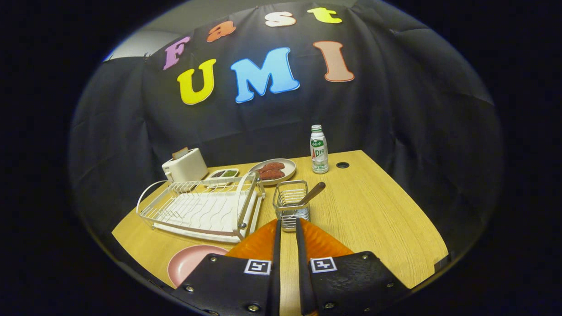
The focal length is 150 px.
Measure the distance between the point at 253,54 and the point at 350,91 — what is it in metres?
0.56

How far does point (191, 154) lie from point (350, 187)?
701 mm

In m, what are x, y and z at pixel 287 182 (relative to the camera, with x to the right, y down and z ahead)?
(0.017, 0.068, 0.361)

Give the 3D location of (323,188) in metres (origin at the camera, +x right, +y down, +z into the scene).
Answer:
(0.064, 0.053, 0.215)

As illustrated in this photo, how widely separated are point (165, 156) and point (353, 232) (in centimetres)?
122.3

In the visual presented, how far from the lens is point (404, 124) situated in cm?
55.8

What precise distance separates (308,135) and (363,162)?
30.5 cm

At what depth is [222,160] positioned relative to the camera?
860mm

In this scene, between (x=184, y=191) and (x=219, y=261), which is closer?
(x=219, y=261)

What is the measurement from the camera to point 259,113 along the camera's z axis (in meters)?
0.73

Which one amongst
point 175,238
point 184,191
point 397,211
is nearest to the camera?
point 397,211

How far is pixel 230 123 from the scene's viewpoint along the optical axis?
775 mm

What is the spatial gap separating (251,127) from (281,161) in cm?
26.7

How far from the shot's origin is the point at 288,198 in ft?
1.19

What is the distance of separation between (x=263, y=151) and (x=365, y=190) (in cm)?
56.5

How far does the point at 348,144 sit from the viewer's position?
732mm

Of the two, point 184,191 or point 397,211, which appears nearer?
point 397,211

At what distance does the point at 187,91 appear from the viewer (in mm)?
718

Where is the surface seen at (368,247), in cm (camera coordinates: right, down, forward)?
(16.6, 19.7, 19.9)

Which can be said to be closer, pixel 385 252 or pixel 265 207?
pixel 385 252

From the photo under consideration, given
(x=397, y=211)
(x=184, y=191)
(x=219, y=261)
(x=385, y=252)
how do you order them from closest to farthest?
1. (x=219, y=261)
2. (x=385, y=252)
3. (x=397, y=211)
4. (x=184, y=191)

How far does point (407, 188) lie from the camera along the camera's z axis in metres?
0.60

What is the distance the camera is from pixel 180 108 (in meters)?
0.76
